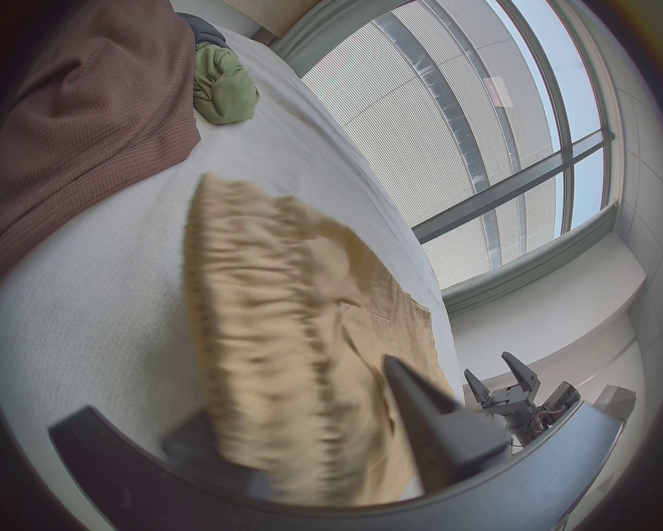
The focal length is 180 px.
For the log: distance between pixel 205,188 and pixel 337,136 (millimetres)? A rough figure will do.
611 millimeters.

What's the depth of pixel 360,137 in this frame (millimetres)? A rough figure will do.
967 millimeters.

What's the z-distance of pixel 384,236 from the camera (millimetres)? A rough figure will do.
397 millimeters.

How far off is pixel 431,271 from whoever took this picture (millimetres)? A rough figure will do.
1154 millimeters.

Is pixel 205,188 less than 50 millimeters out from the lens?
Nope.

how far is it pixel 431,271 to pixel 440,247
Report lengths in millimetres. A rough figure will do.
345 millimeters.

Is pixel 440,247 nearer the camera than pixel 337,136, or is it the reverse?
Pixel 337,136.

